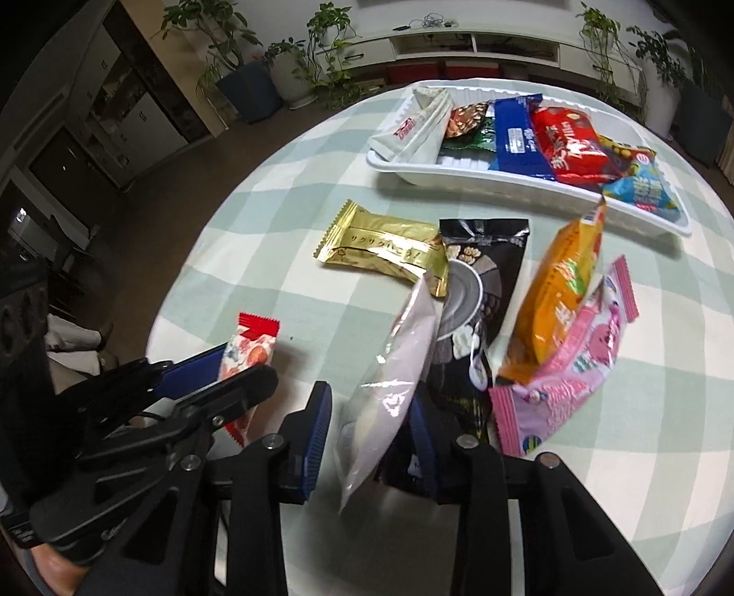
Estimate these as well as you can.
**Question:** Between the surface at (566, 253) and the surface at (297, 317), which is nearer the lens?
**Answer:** the surface at (566, 253)

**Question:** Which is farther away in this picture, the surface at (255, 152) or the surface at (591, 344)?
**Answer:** the surface at (255, 152)

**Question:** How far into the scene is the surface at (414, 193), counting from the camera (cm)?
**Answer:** around 20.2 cm

